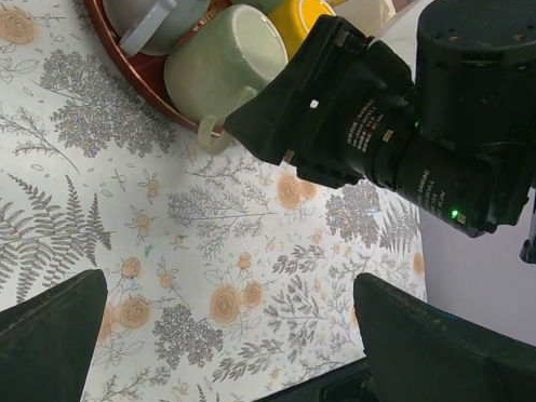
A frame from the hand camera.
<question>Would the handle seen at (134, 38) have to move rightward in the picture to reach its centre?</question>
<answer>yes</answer>
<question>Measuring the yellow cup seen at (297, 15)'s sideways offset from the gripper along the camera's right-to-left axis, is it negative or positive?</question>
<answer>negative</answer>
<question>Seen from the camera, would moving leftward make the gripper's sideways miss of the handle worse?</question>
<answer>no</answer>
